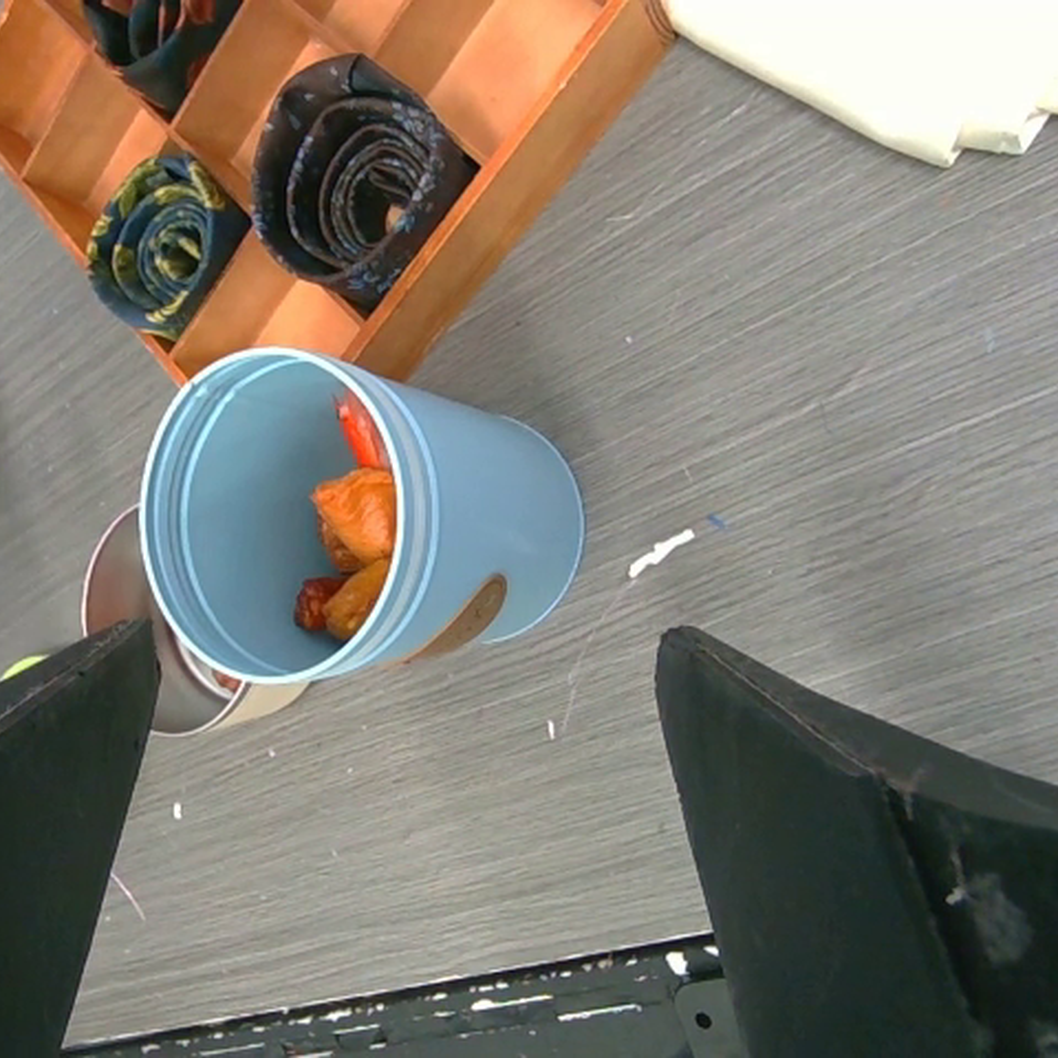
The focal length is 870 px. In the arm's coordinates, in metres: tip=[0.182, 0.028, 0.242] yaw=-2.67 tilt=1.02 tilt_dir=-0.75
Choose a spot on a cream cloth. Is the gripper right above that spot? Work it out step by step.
Cream cloth: pixel (935, 78)
Going straight down, the gripper lands at: (694, 605)
Offset right in the picture: about 0.091 m
Offset up in the picture: about 0.185 m
Picture right, in the arm's axes = (cos(yaw), sin(yaw)) = (cos(-2.67), sin(-2.67)) = (-0.891, -0.454)
Picture up, in the arm's axes = (-sin(yaw), cos(yaw)) = (0.454, -0.891)
Move = offset right * picture right + offset up * picture up = 0.091 * (-0.891, -0.454) + 0.185 * (0.454, -0.891) = (0.003, -0.206) m
Goal = tip + move = (0.182, 0.028) + (0.003, -0.206) = (0.185, -0.178) m
Distance to move = sqrt(0.003^2 + (-0.206)^2) = 0.206 m
Lined up (within 0.02 m)? 0.206 >= 0.02, so no
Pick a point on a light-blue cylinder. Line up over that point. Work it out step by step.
Light-blue cylinder: pixel (247, 439)
Going straight down, the gripper lands at: (694, 605)
Offset right in the picture: about -0.131 m
Offset up in the picture: about 0.062 m
Picture right, in the arm's axes = (cos(yaw), sin(yaw)) = (cos(-2.67), sin(-2.67)) = (-0.891, -0.454)
Picture up, in the arm's axes = (-sin(yaw), cos(yaw)) = (0.454, -0.891)
Move = offset right * picture right + offset up * picture up = -0.131 * (-0.891, -0.454) + 0.062 * (0.454, -0.891) = (0.145, 0.004) m
Goal = tip + move = (0.182, 0.028) + (0.145, 0.004) = (0.327, 0.032) m
Distance to move = sqrt(0.145^2 + 0.004^2) = 0.145 m
Lined up already (within 0.02 m)? 0.145 >= 0.02, so no
